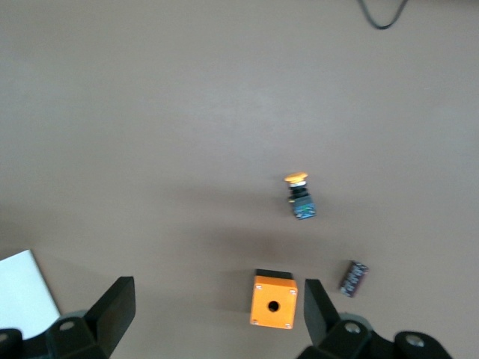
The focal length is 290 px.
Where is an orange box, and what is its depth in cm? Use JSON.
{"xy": [275, 289], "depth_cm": 49.6}
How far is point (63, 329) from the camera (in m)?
0.103
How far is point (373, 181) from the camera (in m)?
0.524
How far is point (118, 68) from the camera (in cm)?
52.6
